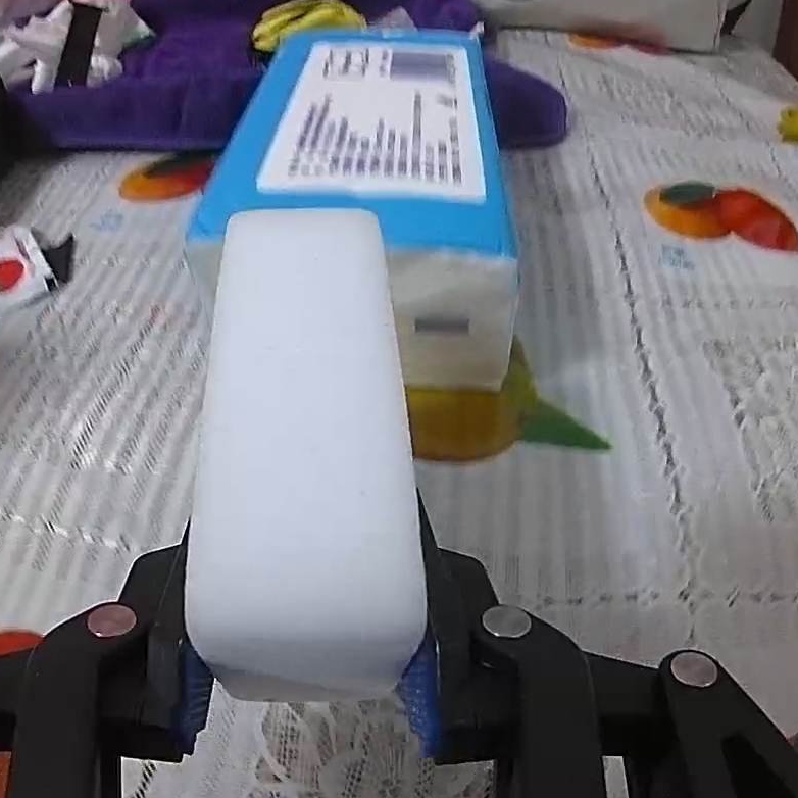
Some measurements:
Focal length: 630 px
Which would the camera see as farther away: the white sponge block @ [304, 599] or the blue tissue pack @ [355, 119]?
The blue tissue pack

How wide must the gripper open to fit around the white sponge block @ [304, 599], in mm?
33 millimetres

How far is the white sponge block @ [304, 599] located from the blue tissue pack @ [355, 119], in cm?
15.9 centimetres

